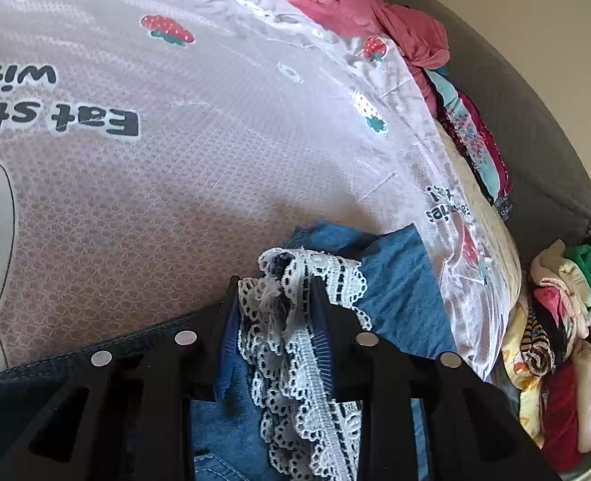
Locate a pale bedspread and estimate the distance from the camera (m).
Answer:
(165, 182), 0.129 m

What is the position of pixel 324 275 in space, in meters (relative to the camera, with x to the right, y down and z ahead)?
(0.013, 0.015, 0.123)

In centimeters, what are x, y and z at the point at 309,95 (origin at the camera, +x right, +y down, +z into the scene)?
(1.8, -16.2, 28.6)

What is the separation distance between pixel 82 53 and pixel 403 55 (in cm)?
112.1

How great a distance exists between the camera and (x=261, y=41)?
11.39 inches

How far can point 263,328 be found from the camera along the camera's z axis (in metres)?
0.102

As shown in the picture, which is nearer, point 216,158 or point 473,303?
point 216,158

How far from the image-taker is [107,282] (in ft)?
0.301

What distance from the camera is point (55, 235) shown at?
0.272ft

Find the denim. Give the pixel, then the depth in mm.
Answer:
[397, 293], 170 mm

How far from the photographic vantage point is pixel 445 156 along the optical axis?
0.513 m

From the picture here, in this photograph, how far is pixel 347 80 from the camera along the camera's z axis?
0.390 meters

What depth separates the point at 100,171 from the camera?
10.7cm

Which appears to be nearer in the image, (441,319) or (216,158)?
(216,158)

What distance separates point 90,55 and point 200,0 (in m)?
0.236

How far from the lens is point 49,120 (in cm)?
9.2

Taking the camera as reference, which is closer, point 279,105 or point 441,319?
point 441,319

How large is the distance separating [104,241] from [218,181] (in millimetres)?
74

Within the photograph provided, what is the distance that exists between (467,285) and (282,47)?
0.401 meters
